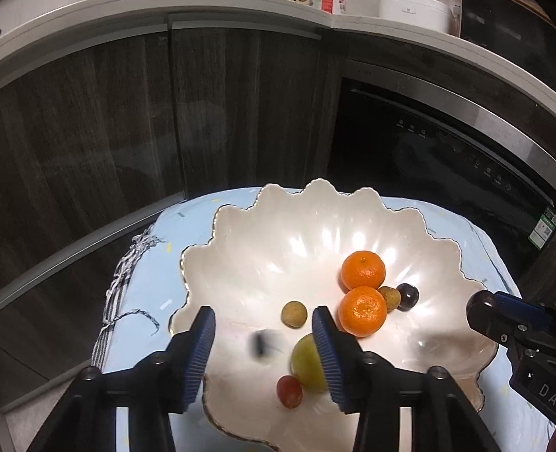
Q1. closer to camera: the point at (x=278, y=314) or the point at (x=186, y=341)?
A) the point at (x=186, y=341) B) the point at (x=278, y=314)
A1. A)

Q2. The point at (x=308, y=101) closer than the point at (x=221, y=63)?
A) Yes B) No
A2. B)

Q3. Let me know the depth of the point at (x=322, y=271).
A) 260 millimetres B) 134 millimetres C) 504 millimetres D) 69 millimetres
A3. A)

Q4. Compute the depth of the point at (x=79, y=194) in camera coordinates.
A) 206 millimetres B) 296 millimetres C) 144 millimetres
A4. B)

